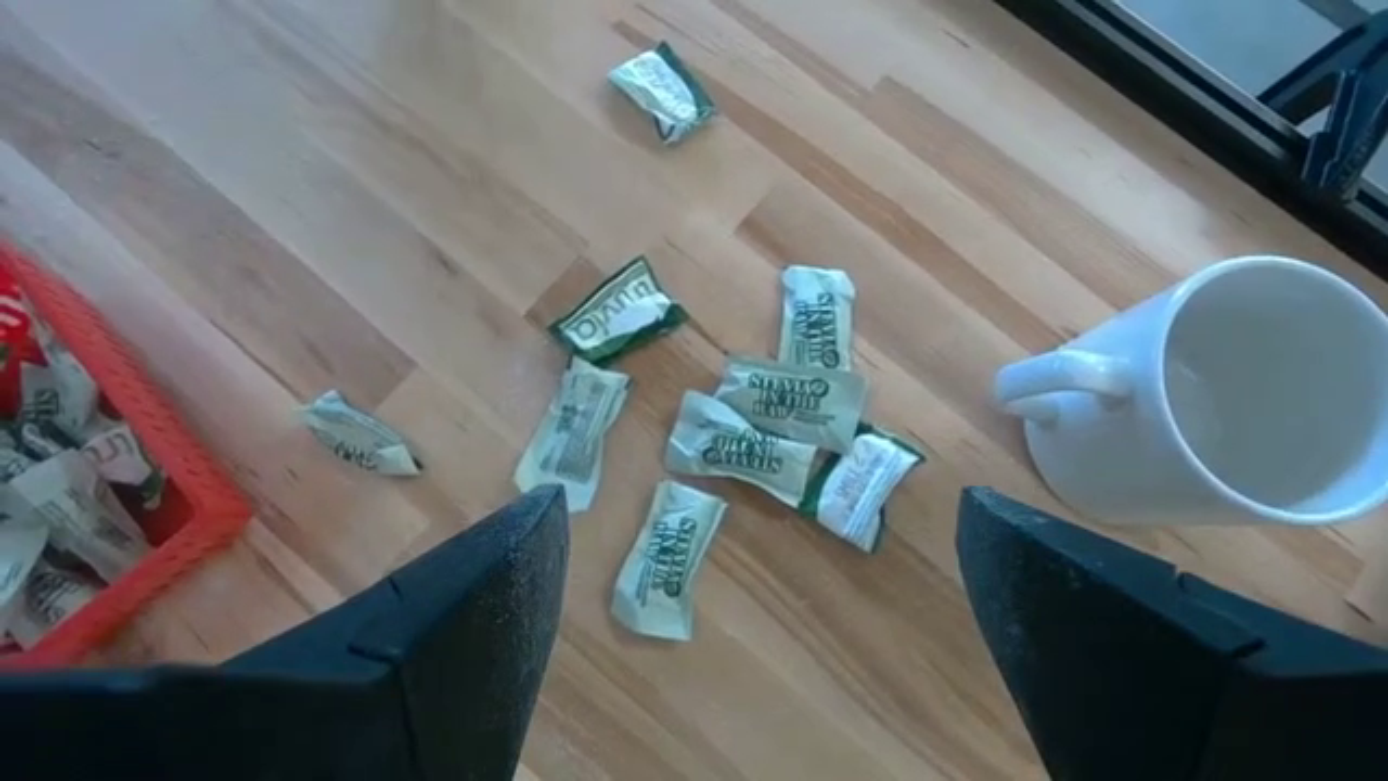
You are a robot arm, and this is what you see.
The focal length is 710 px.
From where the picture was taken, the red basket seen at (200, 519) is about 241 mm away.
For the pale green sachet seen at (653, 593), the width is 28 mm.
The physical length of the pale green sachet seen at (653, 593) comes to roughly 61 mm.
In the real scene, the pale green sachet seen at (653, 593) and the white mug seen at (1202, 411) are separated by 241 mm, point to point.
